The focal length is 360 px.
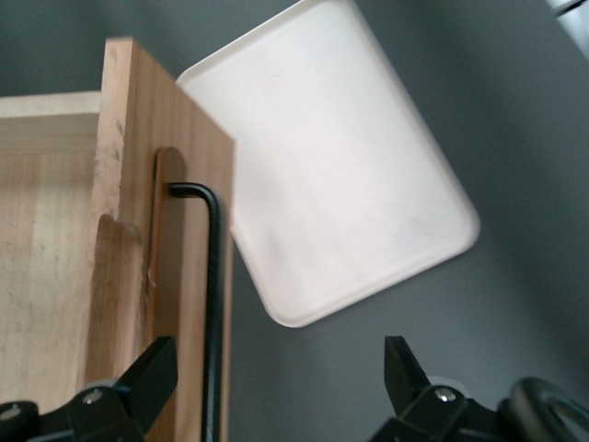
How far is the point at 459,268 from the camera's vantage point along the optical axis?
0.42 metres

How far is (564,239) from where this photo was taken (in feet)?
1.32

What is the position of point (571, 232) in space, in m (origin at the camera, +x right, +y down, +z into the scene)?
(0.311, 0.013, 0.401)

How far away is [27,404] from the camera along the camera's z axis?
94 mm

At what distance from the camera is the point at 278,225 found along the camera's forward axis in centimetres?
46.9

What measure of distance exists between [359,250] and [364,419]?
20.4 cm

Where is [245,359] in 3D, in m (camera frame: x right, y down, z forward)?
(-0.070, 0.180, 0.462)

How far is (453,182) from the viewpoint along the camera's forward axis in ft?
1.41

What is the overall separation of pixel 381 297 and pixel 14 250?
1.198 ft

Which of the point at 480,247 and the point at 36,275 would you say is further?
the point at 480,247

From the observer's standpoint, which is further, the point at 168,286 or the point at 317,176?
the point at 317,176

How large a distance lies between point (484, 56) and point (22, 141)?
19.16 inches

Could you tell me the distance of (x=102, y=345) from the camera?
15.0cm

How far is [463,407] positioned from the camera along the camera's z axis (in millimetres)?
90

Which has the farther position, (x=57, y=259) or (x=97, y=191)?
(x=57, y=259)

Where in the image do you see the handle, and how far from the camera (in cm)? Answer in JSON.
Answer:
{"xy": [213, 305], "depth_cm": 17.5}

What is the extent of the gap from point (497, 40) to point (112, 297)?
0.50 meters

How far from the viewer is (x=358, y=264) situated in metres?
0.44
